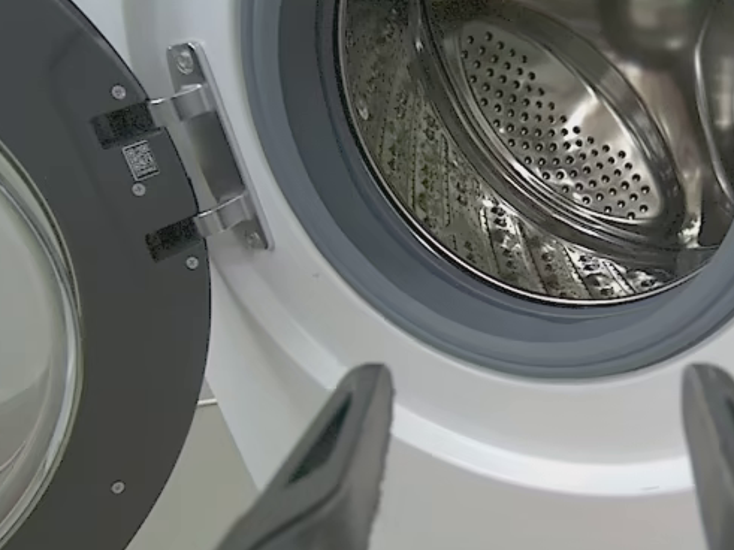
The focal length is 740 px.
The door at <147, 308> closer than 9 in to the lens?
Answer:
Nope.
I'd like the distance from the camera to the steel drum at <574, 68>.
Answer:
Roughly 29.9 in.
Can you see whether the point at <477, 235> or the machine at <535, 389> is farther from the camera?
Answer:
The point at <477, 235>.
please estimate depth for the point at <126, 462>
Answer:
Roughly 20.9 in.
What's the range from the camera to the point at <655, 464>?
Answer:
Roughly 17.6 in.
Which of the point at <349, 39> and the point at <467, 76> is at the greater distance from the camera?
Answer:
The point at <467, 76>.
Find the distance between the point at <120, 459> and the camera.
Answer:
Roughly 20.8 in.
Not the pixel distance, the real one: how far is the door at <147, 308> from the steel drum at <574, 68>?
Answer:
Roughly 19.3 in.
